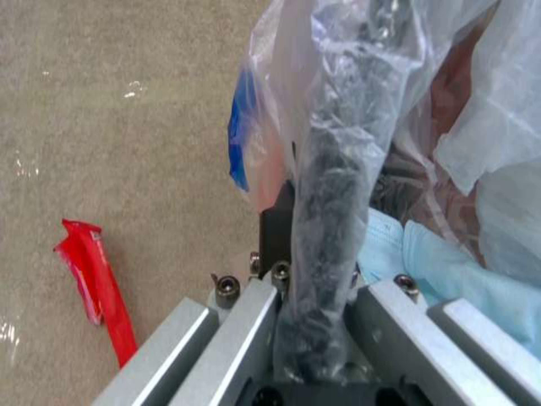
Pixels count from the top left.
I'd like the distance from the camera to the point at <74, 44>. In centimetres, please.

around 54.5 centimetres

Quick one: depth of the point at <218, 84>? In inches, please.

around 22.0 inches

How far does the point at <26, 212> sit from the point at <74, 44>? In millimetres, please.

around 268 millimetres

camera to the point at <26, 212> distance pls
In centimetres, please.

around 45.1 centimetres

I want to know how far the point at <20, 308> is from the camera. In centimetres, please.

around 41.5 centimetres

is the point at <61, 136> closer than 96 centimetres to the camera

yes

